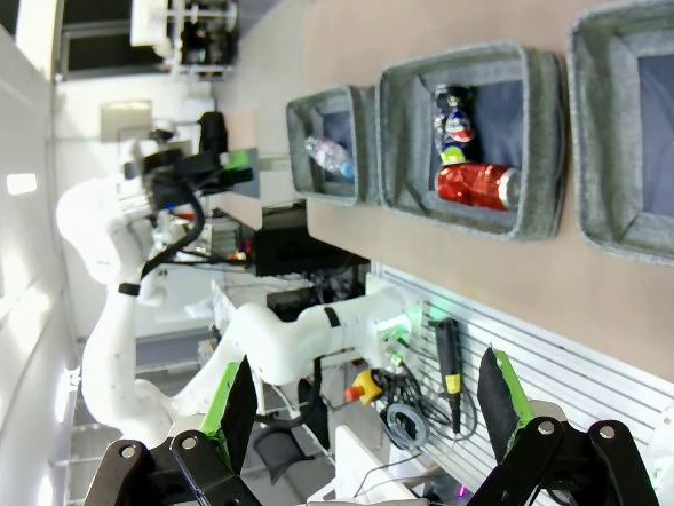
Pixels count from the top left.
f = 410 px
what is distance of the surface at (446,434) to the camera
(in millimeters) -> about 886 mm
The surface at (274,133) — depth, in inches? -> about 151.0 in
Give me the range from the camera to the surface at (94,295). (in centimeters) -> about 554.3 cm
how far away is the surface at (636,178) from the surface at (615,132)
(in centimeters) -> about 5.1 cm
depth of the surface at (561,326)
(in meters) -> about 0.462 m
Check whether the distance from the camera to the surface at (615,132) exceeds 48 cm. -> no
